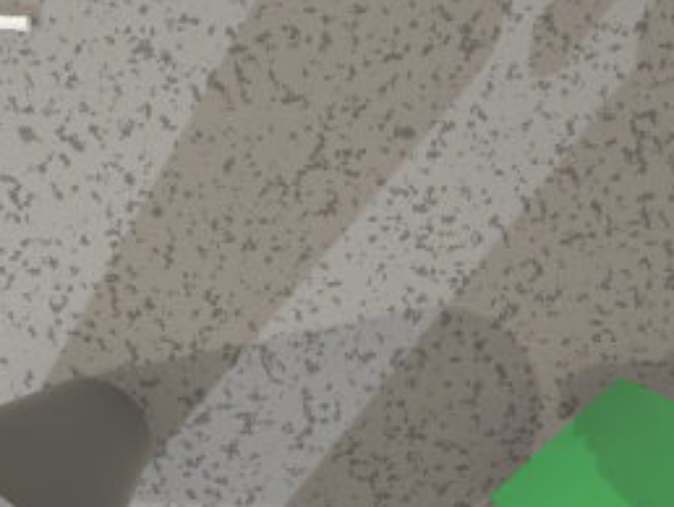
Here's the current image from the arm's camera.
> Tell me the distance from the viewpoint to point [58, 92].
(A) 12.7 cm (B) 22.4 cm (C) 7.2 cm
(B) 22.4 cm
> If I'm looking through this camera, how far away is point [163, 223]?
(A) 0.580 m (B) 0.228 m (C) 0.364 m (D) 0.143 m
(B) 0.228 m
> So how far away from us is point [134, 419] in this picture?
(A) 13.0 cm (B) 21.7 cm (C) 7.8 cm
(B) 21.7 cm
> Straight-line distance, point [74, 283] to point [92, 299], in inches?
0.4 in
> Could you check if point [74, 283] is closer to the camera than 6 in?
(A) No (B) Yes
(A) No
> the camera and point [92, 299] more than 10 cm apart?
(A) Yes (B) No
(A) Yes
